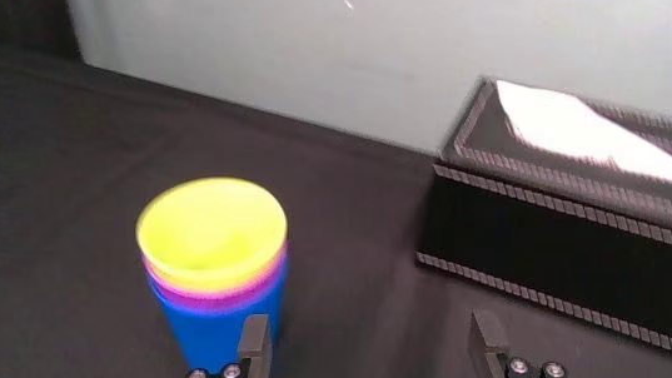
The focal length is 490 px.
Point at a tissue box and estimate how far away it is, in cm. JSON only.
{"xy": [586, 208], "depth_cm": 26.6}
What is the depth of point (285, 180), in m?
0.423
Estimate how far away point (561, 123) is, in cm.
30.9
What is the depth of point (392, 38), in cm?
69.3
